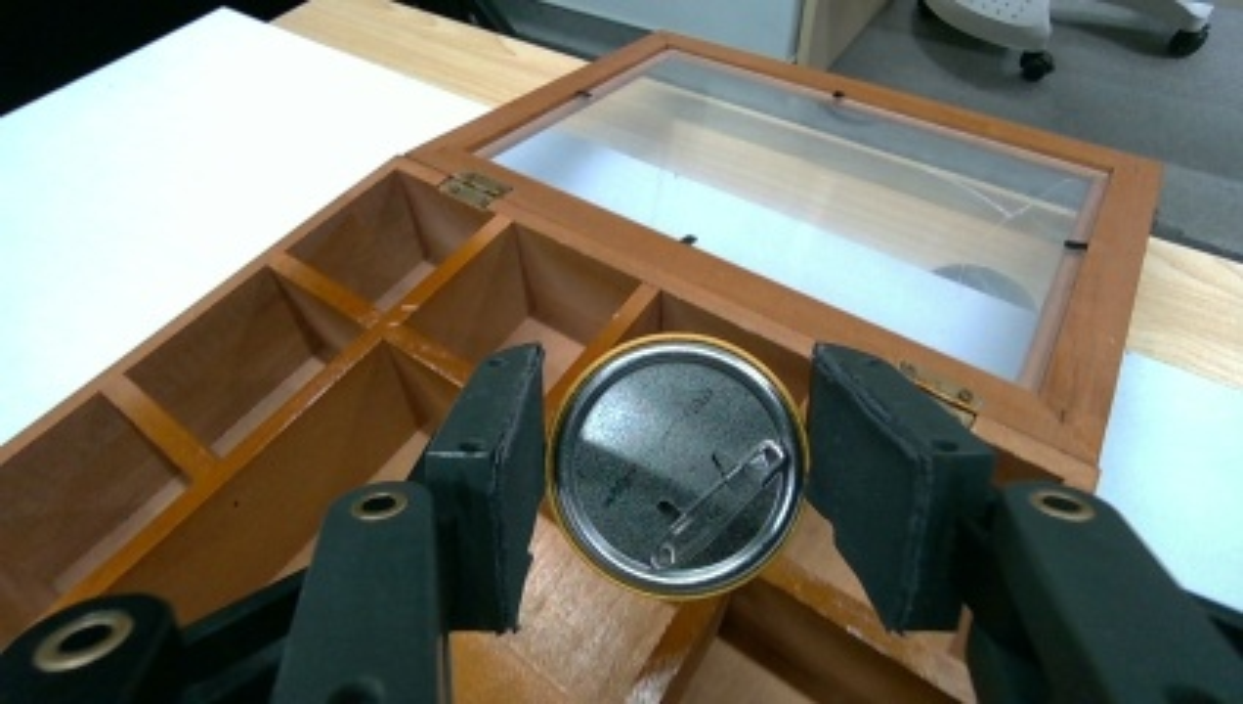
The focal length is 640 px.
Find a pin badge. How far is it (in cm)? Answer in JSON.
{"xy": [675, 467], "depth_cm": 9.4}
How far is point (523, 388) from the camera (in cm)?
8.7
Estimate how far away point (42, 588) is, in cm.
20.2
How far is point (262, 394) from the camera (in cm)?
24.8
